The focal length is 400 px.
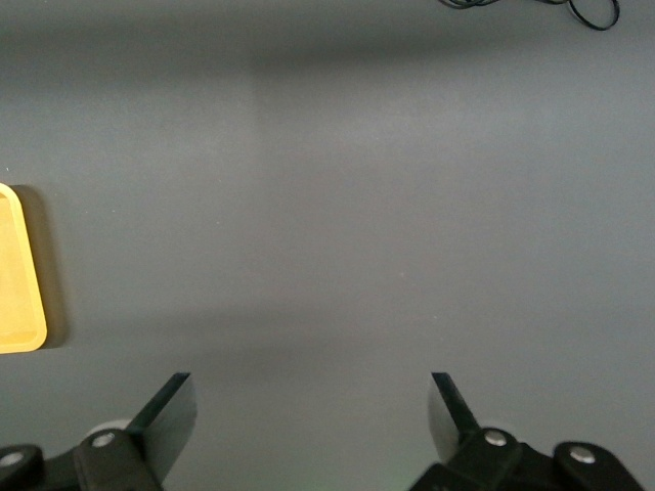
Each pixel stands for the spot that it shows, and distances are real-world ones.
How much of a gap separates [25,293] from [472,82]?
76.4cm

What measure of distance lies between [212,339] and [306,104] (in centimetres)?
39.2

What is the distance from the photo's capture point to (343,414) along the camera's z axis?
64.7 centimetres

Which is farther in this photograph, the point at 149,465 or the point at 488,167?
the point at 488,167

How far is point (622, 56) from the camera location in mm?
551

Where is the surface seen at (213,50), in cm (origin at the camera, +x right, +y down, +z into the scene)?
(-16.9, -28.4, 56.8)

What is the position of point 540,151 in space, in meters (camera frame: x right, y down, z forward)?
(0.308, -0.139, 0.575)

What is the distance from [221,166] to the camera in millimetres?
593

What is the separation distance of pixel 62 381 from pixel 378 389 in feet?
1.720

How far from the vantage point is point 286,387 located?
0.644m

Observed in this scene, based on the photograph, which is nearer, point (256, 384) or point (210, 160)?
point (210, 160)

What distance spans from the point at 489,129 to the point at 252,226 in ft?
1.242

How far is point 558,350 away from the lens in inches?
24.37

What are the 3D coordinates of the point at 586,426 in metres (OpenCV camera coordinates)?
(0.417, 0.291, 0.637)

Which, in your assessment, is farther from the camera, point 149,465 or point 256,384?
point 256,384

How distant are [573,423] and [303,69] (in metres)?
0.699

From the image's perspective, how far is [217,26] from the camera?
1.847 ft

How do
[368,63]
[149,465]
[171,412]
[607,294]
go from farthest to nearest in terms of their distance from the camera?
1. [607,294]
2. [368,63]
3. [171,412]
4. [149,465]

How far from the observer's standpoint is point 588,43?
0.550 metres

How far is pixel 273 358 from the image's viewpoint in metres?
0.636

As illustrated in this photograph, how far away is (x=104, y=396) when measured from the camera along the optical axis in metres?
0.657

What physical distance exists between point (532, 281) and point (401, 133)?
30.2 centimetres

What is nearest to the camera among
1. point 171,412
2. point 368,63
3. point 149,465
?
point 149,465
